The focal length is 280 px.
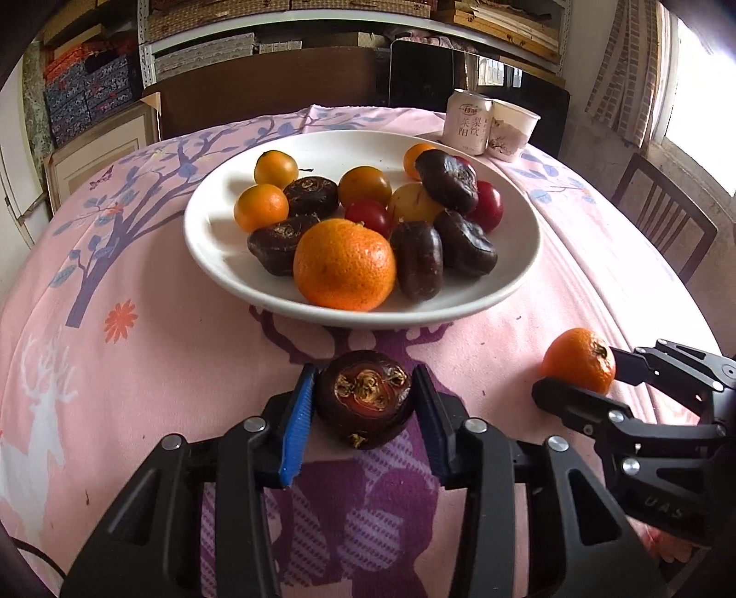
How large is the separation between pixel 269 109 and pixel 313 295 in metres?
1.046

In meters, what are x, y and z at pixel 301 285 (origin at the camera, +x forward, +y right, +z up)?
(0.116, -0.026, 0.007)

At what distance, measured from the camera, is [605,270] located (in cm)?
19.4

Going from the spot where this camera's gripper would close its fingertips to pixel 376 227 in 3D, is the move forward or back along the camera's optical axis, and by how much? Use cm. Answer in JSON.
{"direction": "forward", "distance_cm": 3.0}

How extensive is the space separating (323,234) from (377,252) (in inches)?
0.93

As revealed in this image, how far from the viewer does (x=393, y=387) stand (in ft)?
0.344

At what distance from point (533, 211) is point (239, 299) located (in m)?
0.209

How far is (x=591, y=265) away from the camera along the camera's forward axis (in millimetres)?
198

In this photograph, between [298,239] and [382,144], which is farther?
[382,144]

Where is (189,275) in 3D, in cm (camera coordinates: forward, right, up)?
(16.3, -11.7, 1.8)

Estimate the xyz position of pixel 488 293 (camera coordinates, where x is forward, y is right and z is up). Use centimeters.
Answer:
(13.3, 6.2, 0.5)

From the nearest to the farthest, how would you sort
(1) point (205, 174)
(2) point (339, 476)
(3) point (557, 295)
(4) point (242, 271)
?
1. (2) point (339, 476)
2. (4) point (242, 271)
3. (3) point (557, 295)
4. (1) point (205, 174)

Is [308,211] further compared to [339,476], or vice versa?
[308,211]

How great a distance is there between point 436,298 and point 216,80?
110.3cm

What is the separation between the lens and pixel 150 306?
0.145m

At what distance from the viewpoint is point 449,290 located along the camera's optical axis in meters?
0.154

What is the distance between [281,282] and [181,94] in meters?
1.090

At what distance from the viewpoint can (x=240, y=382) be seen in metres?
0.123

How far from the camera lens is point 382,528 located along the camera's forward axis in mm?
87

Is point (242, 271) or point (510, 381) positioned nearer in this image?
point (510, 381)

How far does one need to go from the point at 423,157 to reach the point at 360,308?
0.105m

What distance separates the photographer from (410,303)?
0.143 metres

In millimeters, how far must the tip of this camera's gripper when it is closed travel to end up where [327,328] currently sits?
33

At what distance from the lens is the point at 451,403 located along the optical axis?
0.297ft

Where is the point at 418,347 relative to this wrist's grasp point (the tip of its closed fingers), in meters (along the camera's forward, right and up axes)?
(0.012, 0.028, 0.012)

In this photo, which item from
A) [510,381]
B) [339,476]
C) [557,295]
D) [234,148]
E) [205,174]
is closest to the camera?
[339,476]

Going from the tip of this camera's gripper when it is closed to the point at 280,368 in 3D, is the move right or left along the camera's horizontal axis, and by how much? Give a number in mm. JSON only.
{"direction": "left", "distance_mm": 40}
